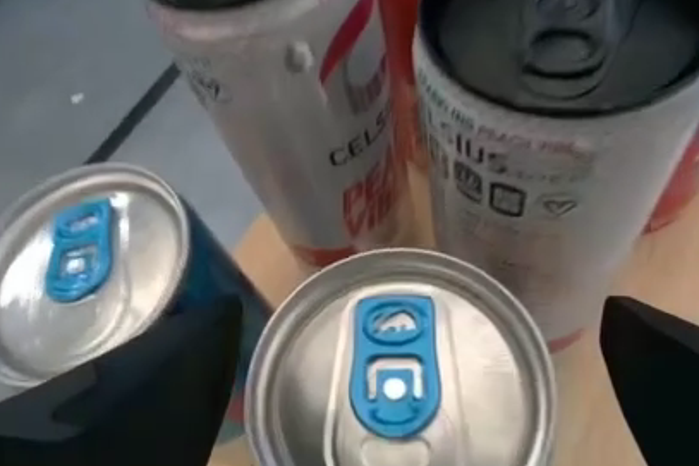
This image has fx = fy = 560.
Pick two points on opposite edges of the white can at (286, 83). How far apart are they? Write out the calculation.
Physical size ~ 5.2 cm
Opposite edges: (198, 97), (386, 68)
Size in the image = sqrt((386 - 198)**2 + (97 - 68)**2) = 190 px
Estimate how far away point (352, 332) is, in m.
0.12
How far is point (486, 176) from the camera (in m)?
0.11
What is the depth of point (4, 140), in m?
1.88
